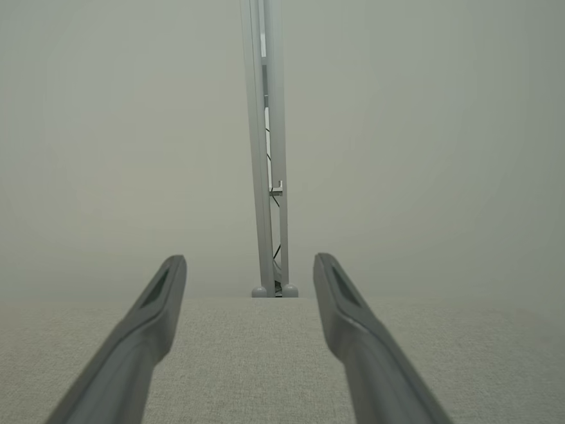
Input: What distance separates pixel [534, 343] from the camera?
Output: 37.3 cm
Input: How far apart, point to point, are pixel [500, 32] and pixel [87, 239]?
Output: 96.0 cm
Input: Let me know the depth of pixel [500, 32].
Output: 63.8 cm
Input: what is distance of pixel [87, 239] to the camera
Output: 72.4 cm
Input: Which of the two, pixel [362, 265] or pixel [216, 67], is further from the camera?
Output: pixel [362, 265]
